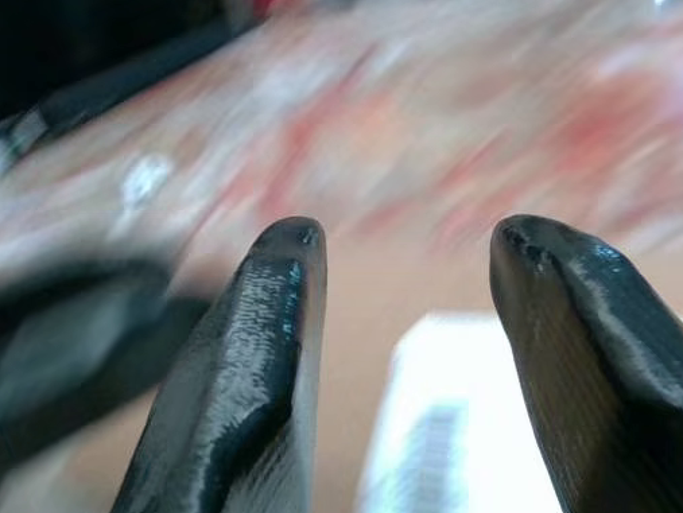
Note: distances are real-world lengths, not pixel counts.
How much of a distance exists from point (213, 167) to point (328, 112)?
146mm

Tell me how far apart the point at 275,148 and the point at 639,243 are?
370 mm

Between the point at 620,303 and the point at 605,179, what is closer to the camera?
the point at 620,303

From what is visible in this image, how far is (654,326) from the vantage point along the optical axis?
0.201ft

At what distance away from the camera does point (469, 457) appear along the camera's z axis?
16.5 centimetres

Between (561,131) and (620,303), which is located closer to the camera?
(620,303)

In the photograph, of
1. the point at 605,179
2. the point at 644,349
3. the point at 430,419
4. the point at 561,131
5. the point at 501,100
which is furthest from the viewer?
the point at 501,100

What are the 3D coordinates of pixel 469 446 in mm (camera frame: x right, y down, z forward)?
(40, 59, 169)

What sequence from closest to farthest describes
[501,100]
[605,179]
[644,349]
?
[644,349], [605,179], [501,100]

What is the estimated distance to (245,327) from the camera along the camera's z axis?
6.2cm

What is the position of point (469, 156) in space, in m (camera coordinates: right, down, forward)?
(0.092, -0.072, 0.397)

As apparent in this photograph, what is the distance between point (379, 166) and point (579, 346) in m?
0.373

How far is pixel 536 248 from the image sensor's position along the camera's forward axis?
0.078m

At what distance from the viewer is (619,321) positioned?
0.203 ft

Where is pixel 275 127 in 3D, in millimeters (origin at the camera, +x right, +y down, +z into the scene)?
(-76, -145, 616)

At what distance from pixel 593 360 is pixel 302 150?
0.476m

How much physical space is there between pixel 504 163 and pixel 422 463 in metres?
0.253

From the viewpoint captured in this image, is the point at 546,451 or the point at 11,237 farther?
the point at 11,237

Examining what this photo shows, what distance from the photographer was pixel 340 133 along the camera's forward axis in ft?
1.733

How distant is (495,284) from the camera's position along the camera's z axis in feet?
0.323

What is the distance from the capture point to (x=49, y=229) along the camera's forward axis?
52.8cm

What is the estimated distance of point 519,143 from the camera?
394 millimetres
